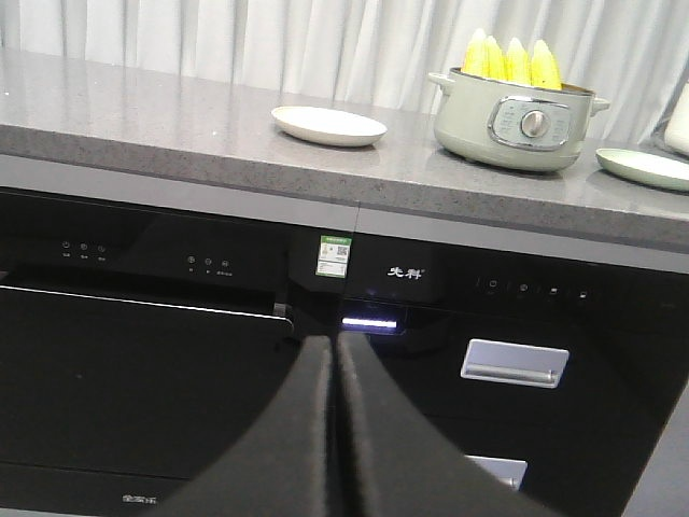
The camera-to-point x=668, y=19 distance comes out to 1.24m.
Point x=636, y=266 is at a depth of 0.80m.
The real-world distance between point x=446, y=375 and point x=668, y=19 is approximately 1.01m.
